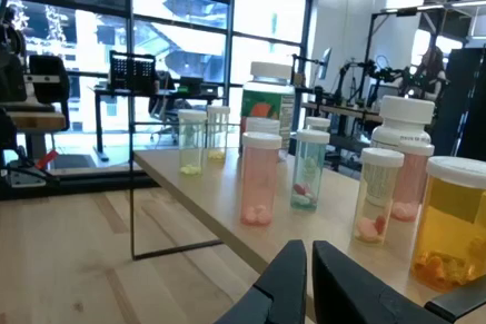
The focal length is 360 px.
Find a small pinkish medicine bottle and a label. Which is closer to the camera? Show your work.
Small pinkish medicine bottle: pixel (263, 144), depth: about 22.9 cm
Label: pixel (265, 105), depth: about 41.2 cm
Comparison: 22.9 < 41.2
Answer: small pinkish medicine bottle
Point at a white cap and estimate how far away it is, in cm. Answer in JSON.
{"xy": [469, 173], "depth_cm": 16.8}
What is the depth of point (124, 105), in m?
3.93
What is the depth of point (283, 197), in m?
0.31
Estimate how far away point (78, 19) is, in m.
3.58
